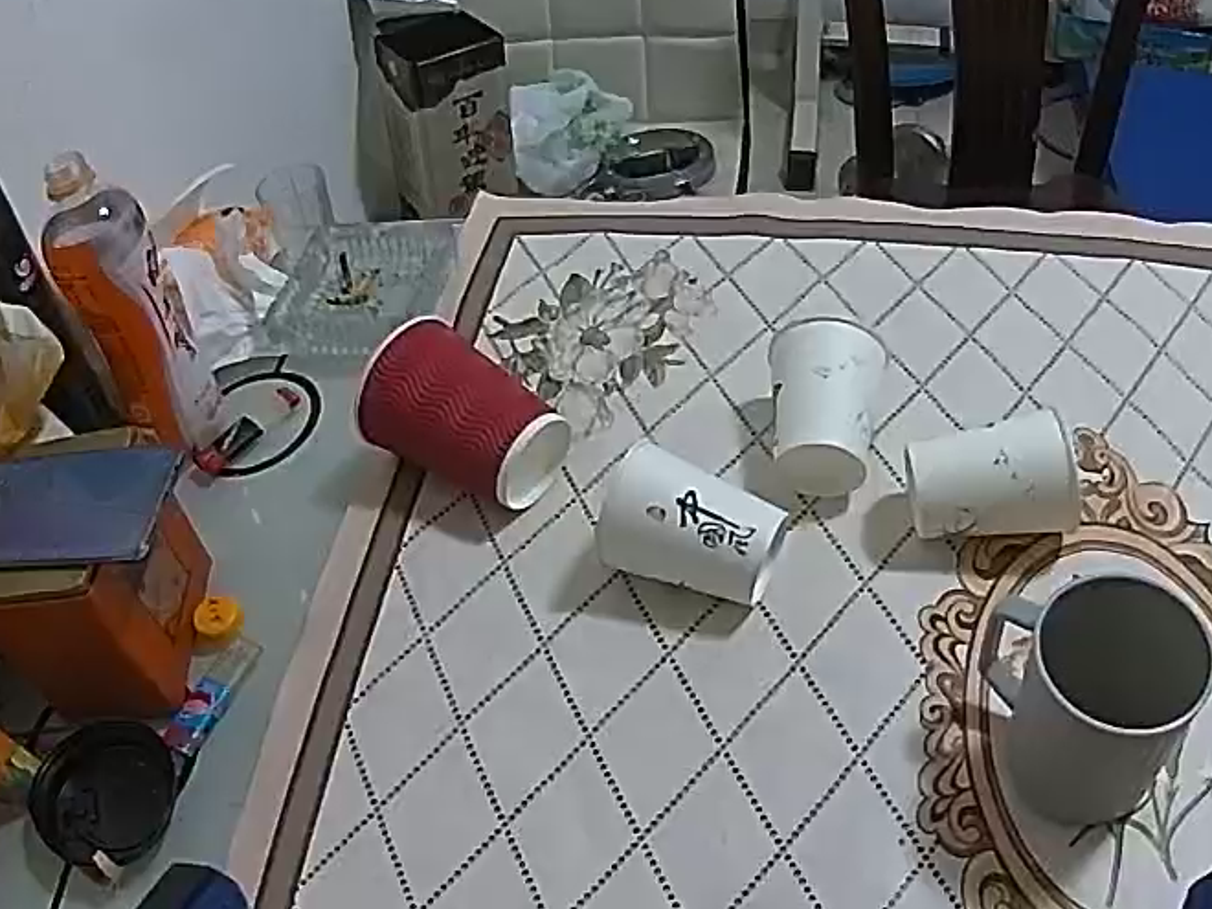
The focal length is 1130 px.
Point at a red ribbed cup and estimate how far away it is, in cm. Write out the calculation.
Position in the image: (458, 410)
Endpoints: (372, 357), (546, 483)
Size in pixels = sqrt((546 - 372)^2 + (483 - 357)^2) = 215 px
Actual size ≈ 12.7 cm
Distance = focal length * actual size / size in pixels = 1130 * 12.7 / 215 = 66.7 cm
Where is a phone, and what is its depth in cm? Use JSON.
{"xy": [59, 520], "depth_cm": 51.1}
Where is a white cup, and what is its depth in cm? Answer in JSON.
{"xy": [821, 406], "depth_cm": 62.8}
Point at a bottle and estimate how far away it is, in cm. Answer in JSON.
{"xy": [123, 309], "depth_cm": 61.1}
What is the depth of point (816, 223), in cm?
83.0
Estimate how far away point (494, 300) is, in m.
0.791
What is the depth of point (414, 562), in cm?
64.2
